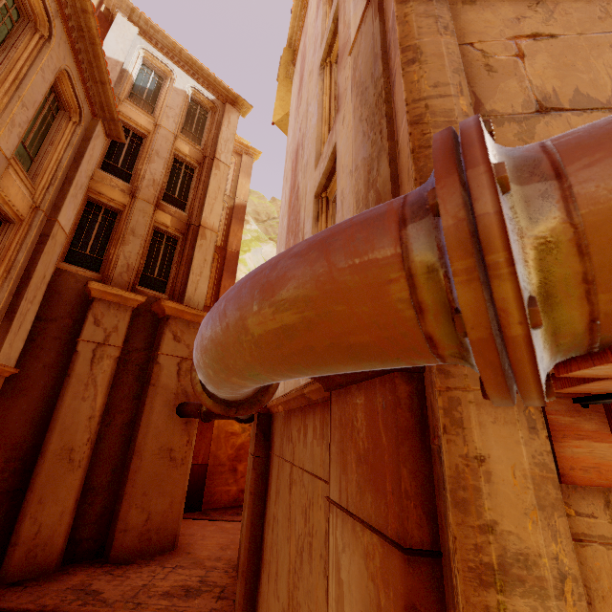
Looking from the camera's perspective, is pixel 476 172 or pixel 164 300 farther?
pixel 164 300

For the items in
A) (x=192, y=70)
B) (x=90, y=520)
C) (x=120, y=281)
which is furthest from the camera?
(x=192, y=70)

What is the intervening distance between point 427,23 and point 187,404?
1060 cm

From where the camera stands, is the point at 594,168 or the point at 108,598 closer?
the point at 594,168

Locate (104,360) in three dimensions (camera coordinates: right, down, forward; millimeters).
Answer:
(-6188, 1690, 9406)

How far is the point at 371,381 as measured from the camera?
5.74 feet

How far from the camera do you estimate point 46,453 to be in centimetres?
803

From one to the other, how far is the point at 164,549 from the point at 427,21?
12.6 m

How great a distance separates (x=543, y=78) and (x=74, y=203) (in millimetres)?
11022

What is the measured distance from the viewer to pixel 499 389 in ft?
2.07

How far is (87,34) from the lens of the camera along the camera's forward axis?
7.96 m

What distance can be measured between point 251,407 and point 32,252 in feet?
28.3

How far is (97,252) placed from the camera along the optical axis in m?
10.5

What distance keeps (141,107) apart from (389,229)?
53.2ft

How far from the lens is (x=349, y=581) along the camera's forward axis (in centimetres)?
168

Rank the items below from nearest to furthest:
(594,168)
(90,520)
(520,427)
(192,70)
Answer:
(594,168) → (520,427) → (90,520) → (192,70)

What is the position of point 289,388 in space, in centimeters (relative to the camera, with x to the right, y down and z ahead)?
(-30, 148, 548)

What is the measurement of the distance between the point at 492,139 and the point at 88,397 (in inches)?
436

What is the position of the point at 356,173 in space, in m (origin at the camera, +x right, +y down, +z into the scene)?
(0.48, -1.28, 2.95)

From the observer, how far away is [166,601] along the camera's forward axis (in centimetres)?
662

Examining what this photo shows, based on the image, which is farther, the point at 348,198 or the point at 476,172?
the point at 348,198

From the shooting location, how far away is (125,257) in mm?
10734

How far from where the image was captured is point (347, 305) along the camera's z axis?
32.1 inches
